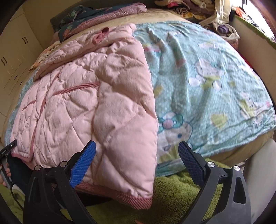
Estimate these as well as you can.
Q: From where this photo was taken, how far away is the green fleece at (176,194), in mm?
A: 84
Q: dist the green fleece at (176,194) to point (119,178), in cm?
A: 6.5
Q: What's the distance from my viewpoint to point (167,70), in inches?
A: 7.9
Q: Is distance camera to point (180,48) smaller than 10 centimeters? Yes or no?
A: no
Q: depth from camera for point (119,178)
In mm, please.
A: 83
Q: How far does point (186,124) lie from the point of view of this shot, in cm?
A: 14.3
